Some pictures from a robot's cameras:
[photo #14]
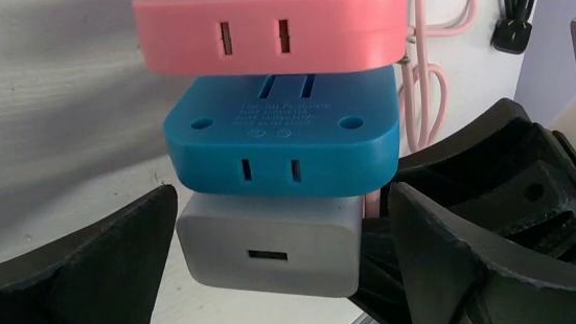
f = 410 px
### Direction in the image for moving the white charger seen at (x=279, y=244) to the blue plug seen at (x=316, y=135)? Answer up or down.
up

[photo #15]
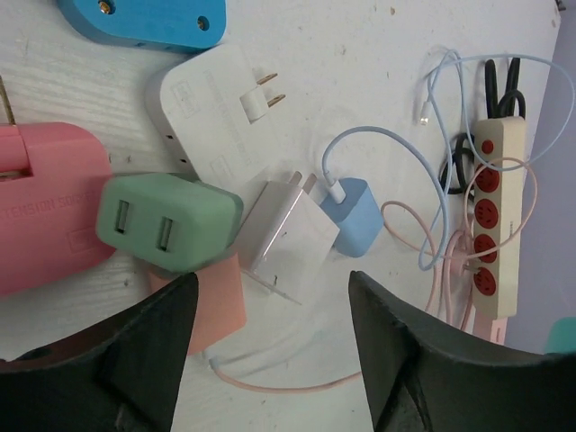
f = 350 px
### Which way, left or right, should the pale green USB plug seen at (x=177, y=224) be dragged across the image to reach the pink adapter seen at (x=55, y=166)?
left

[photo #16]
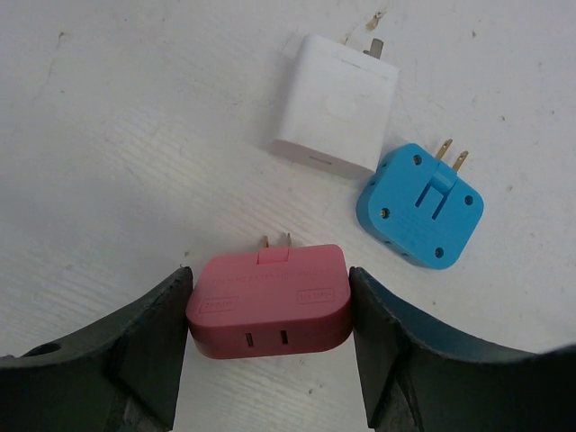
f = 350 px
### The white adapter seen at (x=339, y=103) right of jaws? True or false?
true

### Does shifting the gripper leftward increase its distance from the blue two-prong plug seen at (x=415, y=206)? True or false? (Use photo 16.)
true

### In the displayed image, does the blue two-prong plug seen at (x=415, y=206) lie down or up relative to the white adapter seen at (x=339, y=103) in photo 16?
down

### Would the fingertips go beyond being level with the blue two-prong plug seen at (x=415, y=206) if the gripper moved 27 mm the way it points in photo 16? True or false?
false

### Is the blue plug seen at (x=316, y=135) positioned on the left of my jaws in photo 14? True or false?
false

